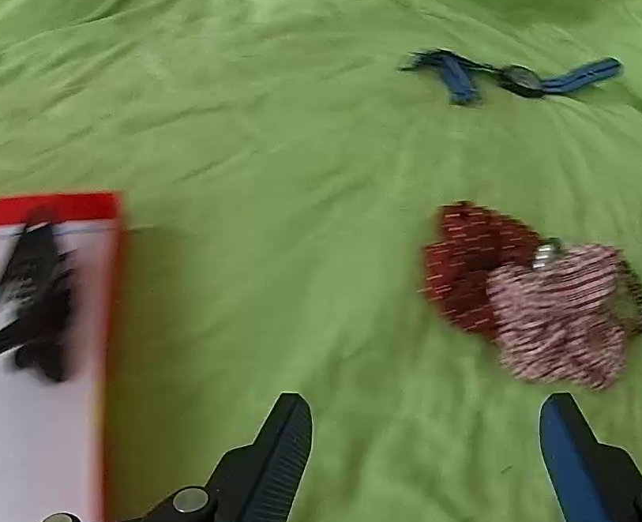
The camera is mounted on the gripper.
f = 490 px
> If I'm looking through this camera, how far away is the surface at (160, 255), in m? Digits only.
0.272
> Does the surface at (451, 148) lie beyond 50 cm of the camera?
no
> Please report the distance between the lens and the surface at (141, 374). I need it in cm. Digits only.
23.0
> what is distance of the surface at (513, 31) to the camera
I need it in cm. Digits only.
44.2
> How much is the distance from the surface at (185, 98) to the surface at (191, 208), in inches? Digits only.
4.4
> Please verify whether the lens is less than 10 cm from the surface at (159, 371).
no
